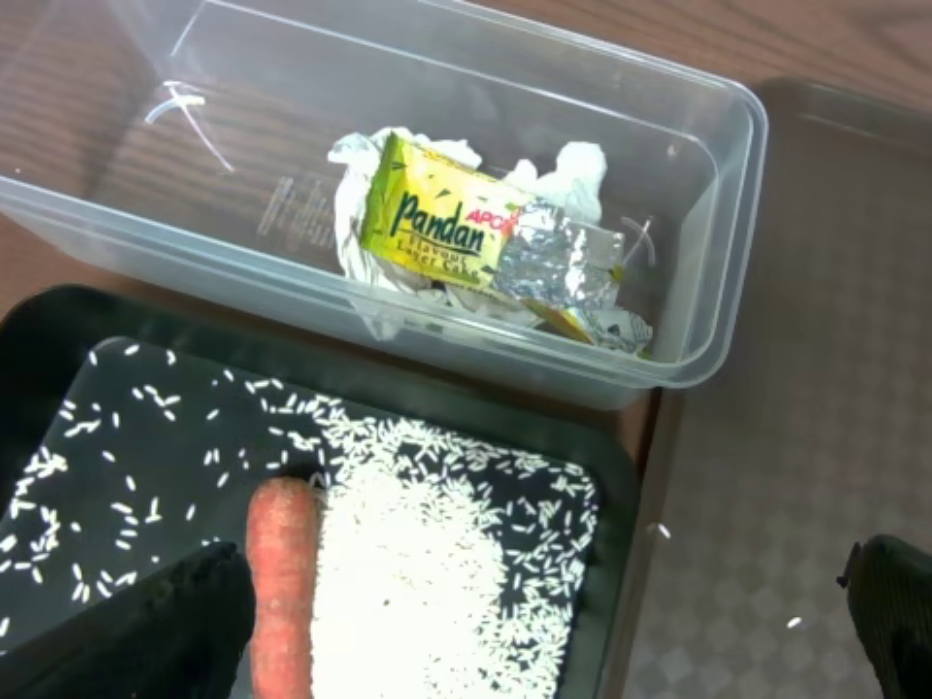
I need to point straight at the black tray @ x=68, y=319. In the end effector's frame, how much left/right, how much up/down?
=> 20.8 centimetres left, 3.5 centimetres down
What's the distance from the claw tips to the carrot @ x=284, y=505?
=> about 19.3 centimetres
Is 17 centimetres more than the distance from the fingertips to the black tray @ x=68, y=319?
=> no
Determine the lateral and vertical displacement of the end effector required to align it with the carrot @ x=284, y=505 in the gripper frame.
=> 10.6 centimetres left, 9.6 centimetres down
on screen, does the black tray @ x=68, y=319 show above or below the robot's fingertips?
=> above
